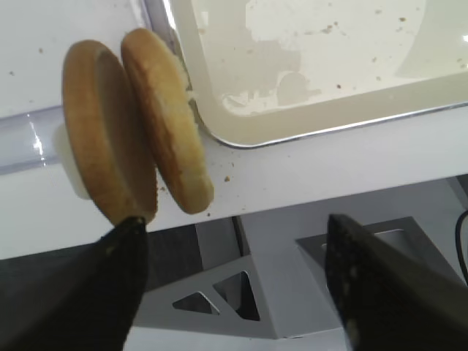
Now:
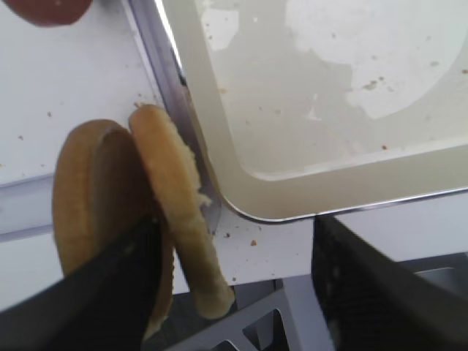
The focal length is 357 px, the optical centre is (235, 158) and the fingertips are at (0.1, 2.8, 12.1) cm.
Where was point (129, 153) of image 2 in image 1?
[119, 78]
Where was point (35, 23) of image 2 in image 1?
out of view
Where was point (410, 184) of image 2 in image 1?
[360, 114]
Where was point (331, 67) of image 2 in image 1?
[295, 11]
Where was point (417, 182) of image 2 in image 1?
[365, 112]
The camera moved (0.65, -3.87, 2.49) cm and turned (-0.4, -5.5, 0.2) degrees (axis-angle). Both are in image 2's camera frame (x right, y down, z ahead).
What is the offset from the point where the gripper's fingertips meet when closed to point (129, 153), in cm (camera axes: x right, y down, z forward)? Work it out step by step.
Same point in image 1: (119, 78)
Lens distortion: small
Corrected for the turn = (119, 78) rotated by (0.4, 5.5, -0.2) degrees = (155, 78)
Shift in y = 78 - 153 = -75 px
Pixels from centre = 78 - 158 = -80 px
Depth = (focal length * move down - pixels from centre * move ahead) / shift = (357 * (-3.87) - (-80) * 2.49) / (-75) = (-1381.59 - (-199.2)) / (-75) = -1182.39 / (-75) = 15.8 cm
Right of the camera = (x - centre x) * depth / focal length = (129 - 235) * 15.8 / 357 = -4.7 cm
Down from the camera = (y - centre y) * depth / focal length = (153 - 158) * 15.8 / 357 = -0.2 cm
From the fingertips = (right, down, depth) - fingertips = (-4.7, -0.2, 15.8) - (0.1, 2.8, 12.1) = (-4.8, -3.0, 3.7) cm
Would closing now pinch that exact spot? no
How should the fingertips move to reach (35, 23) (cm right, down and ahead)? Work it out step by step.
Same point in image 1: out of view, so can't triangulate
Depth by eye ≈ 11.9 cm
Right of the camera = (x - centre x) * depth / focal length = (35 - 235) * 11.9 / 357 = -6.7 cm
Down from the camera = (y - centre y) * depth / focal length = (23 - 158) * 11.9 / 357 = -4.5 cm
From the fingertips = (right, down, depth) - fingertips = (-6.7, -4.5, 11.9) - (0.1, 2.8, 12.1) = (-6.8, -7.3, -0.2) cm
Would closing now pinch that exact spot? no
